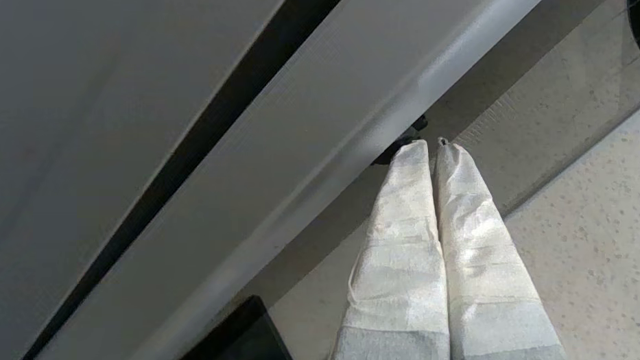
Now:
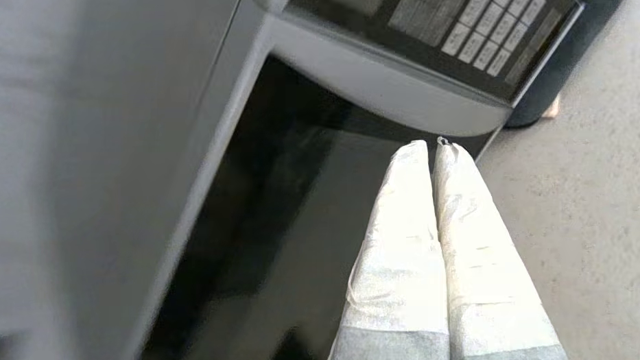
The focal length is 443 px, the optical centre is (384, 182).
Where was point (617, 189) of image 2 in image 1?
out of view
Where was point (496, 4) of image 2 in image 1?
out of view
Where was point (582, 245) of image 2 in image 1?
out of view
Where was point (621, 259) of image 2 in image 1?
out of view
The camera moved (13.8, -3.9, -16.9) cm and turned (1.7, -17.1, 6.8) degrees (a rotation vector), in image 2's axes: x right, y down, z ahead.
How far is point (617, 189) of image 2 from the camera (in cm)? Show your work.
Same point in image 1: out of view, so can't triangulate
Estimated depth ~ 36.1 cm
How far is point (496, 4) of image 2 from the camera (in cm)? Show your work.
Same point in image 1: out of view, so can't triangulate
Estimated depth ~ 30.6 cm
